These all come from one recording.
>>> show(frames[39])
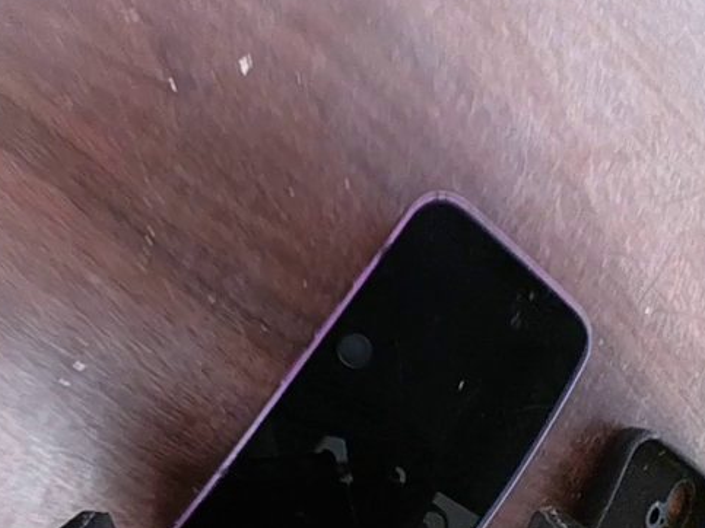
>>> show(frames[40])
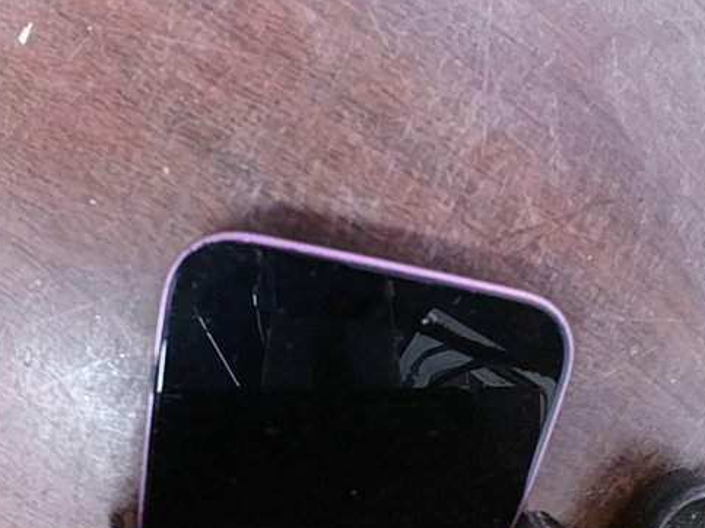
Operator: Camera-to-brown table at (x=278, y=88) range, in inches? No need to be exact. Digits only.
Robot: 3
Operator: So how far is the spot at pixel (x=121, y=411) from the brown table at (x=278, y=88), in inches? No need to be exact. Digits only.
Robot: 3
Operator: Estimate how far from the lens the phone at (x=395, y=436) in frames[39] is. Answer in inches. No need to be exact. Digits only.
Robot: 5
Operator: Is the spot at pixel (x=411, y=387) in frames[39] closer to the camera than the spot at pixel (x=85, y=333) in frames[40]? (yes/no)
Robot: no
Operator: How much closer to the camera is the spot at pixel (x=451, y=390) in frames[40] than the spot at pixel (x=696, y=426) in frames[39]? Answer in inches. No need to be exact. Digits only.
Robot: 3
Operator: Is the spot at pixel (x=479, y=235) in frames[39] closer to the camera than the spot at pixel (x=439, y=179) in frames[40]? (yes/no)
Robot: no
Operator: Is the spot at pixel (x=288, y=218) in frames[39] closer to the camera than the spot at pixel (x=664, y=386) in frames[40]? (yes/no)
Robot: no
